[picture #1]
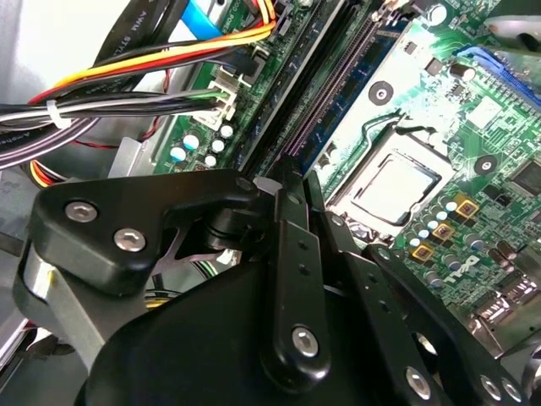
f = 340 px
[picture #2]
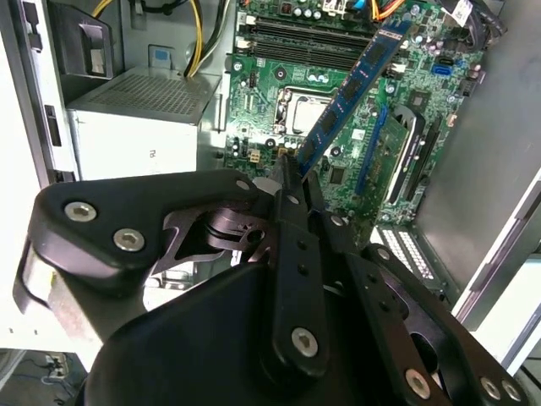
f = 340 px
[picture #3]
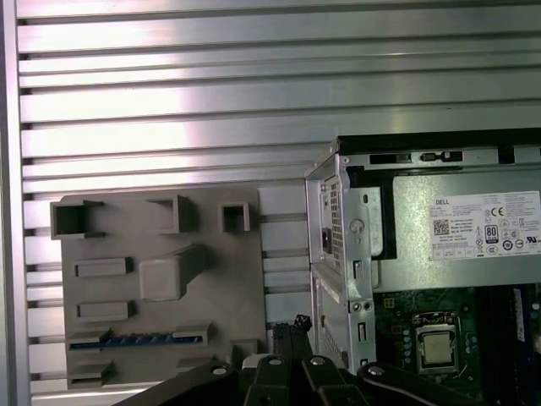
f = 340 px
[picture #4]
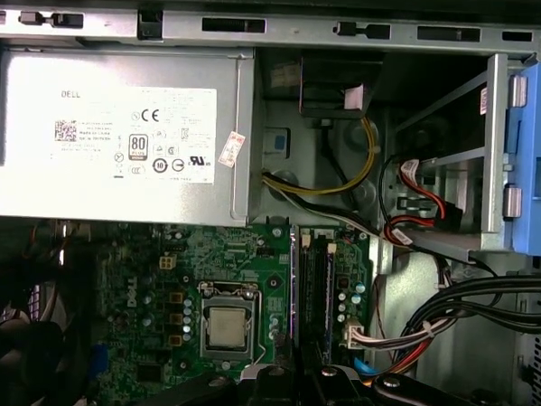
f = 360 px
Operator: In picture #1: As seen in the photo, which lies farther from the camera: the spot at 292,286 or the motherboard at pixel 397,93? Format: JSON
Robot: {"estimate": "motherboard at pixel 397,93"}
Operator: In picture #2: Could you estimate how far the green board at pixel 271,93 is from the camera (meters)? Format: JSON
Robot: {"estimate_m": 0.344}
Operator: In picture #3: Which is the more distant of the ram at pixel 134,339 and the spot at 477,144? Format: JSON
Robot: {"estimate": "ram at pixel 134,339"}
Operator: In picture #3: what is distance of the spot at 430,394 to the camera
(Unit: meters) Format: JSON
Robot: {"estimate_m": 0.092}
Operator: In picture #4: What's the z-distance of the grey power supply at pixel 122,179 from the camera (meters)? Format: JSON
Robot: {"estimate_m": 0.164}
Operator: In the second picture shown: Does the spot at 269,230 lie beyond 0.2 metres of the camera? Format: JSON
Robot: {"estimate": false}
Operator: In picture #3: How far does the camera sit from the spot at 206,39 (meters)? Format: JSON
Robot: {"estimate_m": 0.379}
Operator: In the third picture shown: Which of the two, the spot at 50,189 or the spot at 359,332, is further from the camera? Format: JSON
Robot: {"estimate": "spot at 50,189"}
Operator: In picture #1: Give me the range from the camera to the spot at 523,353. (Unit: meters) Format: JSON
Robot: {"estimate_m": 0.179}
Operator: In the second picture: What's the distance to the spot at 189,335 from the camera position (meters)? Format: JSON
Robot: {"estimate_m": 0.063}
